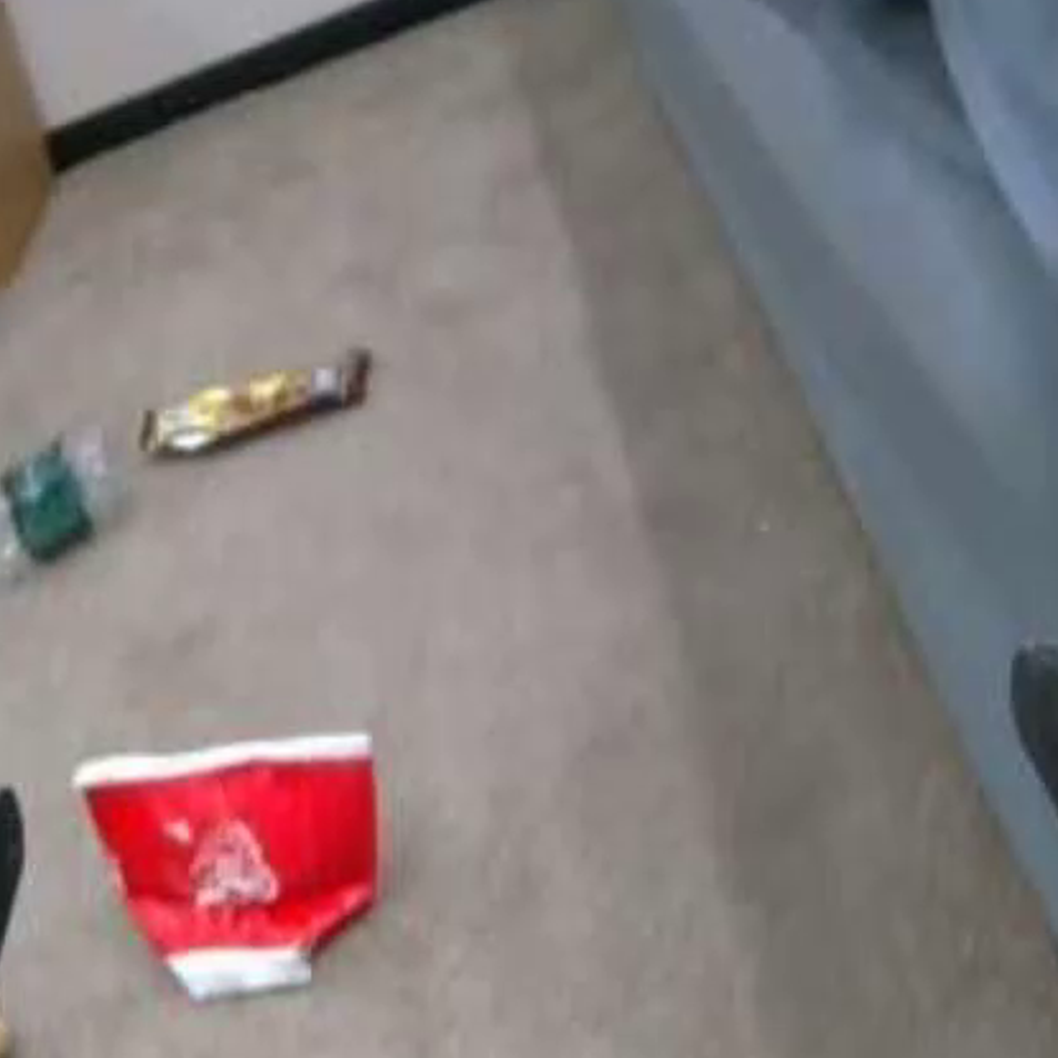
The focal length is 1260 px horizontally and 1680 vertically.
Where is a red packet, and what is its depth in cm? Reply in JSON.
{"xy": [243, 847], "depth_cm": 64.7}
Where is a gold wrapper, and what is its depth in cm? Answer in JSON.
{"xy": [268, 401], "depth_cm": 106.9}
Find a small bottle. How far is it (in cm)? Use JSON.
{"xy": [54, 498], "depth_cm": 100.2}
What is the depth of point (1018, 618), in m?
0.44
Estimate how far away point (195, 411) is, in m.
1.10
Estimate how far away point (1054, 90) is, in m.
0.35
